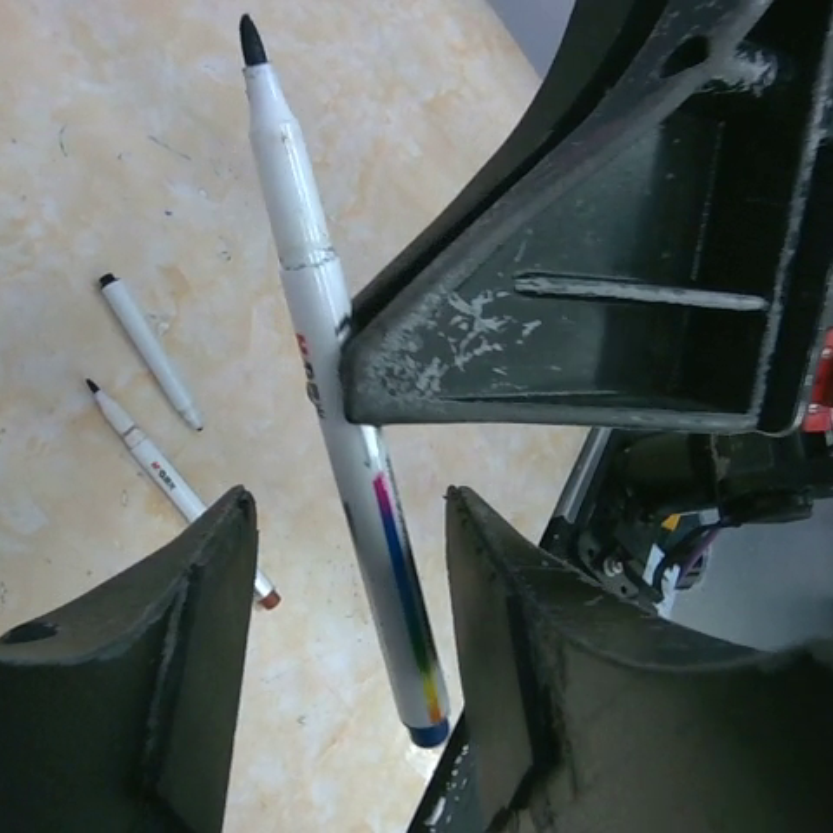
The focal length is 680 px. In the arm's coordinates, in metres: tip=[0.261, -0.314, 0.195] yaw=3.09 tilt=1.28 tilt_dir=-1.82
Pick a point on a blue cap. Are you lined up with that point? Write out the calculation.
Blue cap: at (427, 736)
Going straight down, the gripper lands at: (134, 584)
Offset right in the image ≈ 0.007 m
Offset up in the image ≈ -0.046 m
Image right, in the arm's axes = (cos(yaw), sin(yaw)) = (cos(3.09), sin(3.09)) = (-0.999, 0.052)
Image up, in the arm's axes = (-sin(yaw), cos(yaw)) = (-0.052, -0.999)
Move = offset right × image right + offset up × image up = 0.007 × (-0.999, 0.052) + (-0.046) × (-0.052, -0.999) = (-0.005, 0.046) m
Target = tip + move = (0.261, -0.314) + (-0.005, 0.046) = (0.256, -0.268) m
Distance to move = √((-0.005)² + 0.046²) = 0.046 m
Lined up (within 0.02 m)? 0.046 ≥ 0.02, so no
